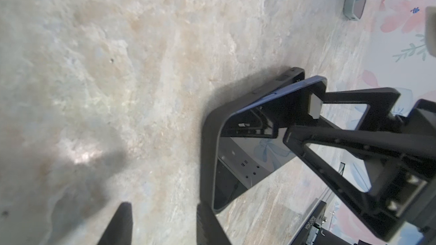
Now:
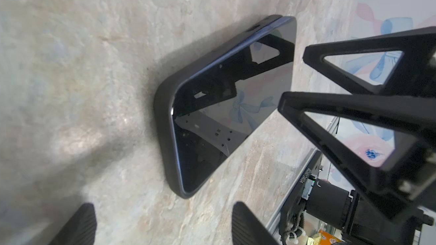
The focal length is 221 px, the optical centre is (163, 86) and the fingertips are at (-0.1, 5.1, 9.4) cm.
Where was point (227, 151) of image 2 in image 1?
[250, 183]
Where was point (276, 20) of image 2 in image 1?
[306, 79]
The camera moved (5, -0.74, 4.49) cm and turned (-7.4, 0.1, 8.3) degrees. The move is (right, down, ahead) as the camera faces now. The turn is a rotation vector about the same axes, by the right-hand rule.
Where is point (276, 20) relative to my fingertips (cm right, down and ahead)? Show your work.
Match in image 1: (306, 79)
Lens distortion: small
Without the rotation = (306, 79) rotated by (7.4, -0.1, -8.3) degrees = (303, 29)
Disparity in x = 303 - 276 = 27 px
Pixels from centre = 303 - 163 = 140 px
Depth = (focal length × move right - pixels from centre × move ahead) / disparity = (221 × 5 - 140 × 4.49) / 27 = (1105 - 628.6) / 27 = 476.4 / 27 = 17.6 cm
Right of the camera ≈ 9.1 cm
Down from the camera ≈ -5.0 cm
Offset = (right, down, depth) - fingertips = (9.1, -5.0, 17.6) - (-0.1, 5.1, 9.4) = (9.2, -10.1, 8.2) cm
Between the fingers? no
